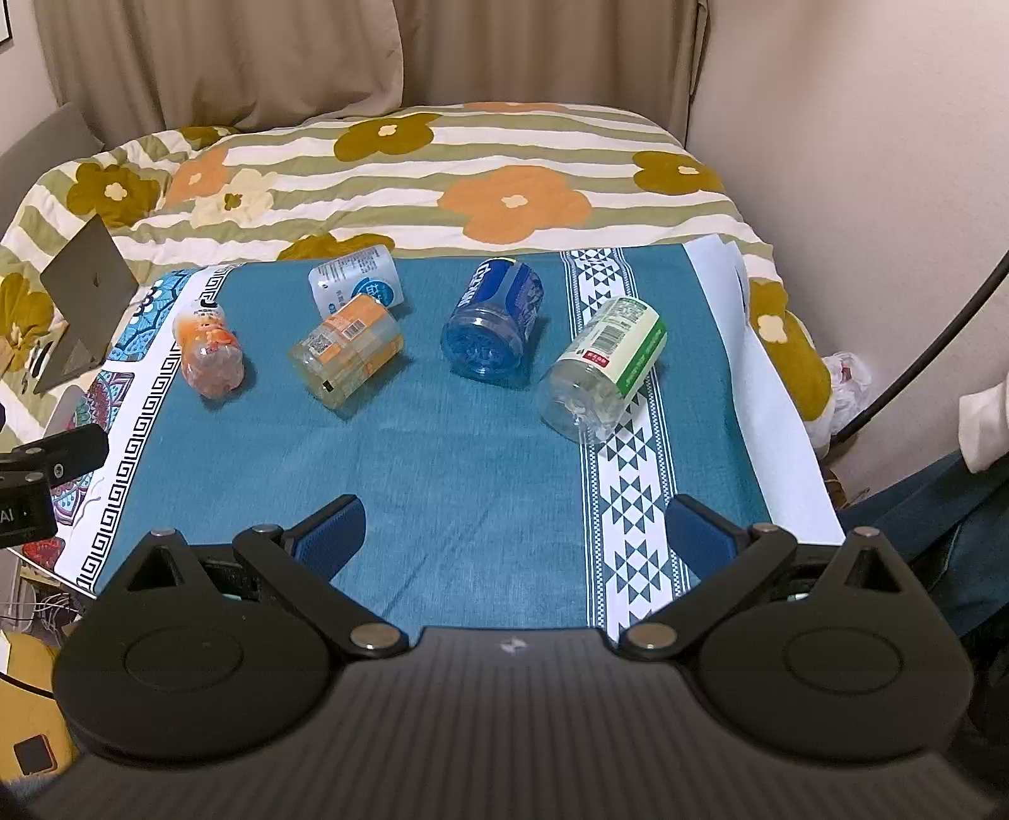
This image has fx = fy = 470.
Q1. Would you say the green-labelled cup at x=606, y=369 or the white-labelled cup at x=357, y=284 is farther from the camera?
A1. white-labelled cup

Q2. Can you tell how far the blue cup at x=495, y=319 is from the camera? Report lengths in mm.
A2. 344

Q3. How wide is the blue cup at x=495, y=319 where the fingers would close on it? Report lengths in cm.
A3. 6.7

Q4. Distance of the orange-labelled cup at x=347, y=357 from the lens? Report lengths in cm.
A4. 33.9

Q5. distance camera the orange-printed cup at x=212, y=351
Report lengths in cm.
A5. 33.5

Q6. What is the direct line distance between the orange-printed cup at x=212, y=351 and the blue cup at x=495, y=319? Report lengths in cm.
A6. 24.0

